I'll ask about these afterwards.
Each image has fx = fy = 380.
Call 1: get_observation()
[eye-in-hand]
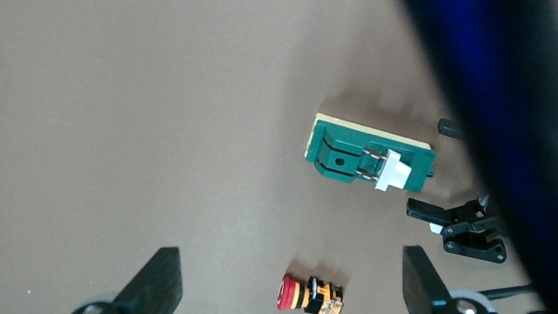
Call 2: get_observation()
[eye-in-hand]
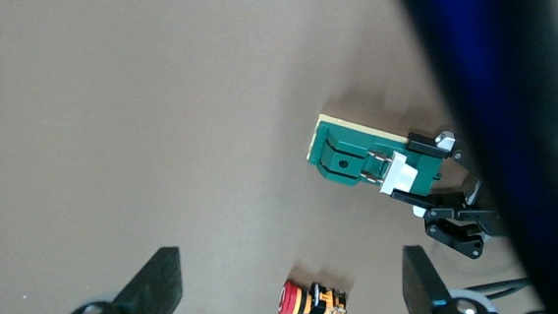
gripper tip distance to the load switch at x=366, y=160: 18.8cm
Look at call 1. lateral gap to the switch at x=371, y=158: right 6.4cm
